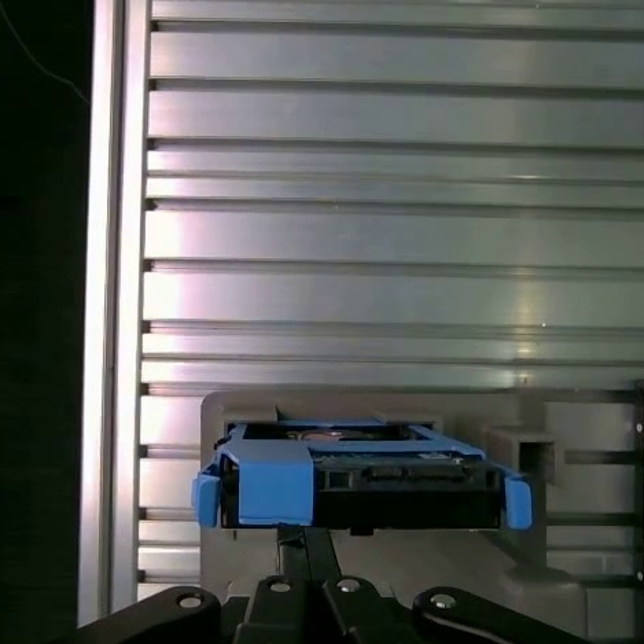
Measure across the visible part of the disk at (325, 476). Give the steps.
Physical size ≈ 11.4 cm
Opposite edges: (197, 474), (526, 480)
Apparent size = sqrt((526 - 197)^2 + (480 - 474)^2) = 329 px
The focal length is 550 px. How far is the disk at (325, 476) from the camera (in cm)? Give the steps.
Distance from the camera = focal length * physical size / apparent size = 550 * 11.4 / 329 = 19.1 cm
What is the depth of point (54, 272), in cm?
116.5
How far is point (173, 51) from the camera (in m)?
0.355
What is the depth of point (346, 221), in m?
0.353
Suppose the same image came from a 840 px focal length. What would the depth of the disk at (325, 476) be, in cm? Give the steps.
Distance from the camera = focal length * physical size / apparent size = 840 * 11.4 / 329 = 29.1 cm
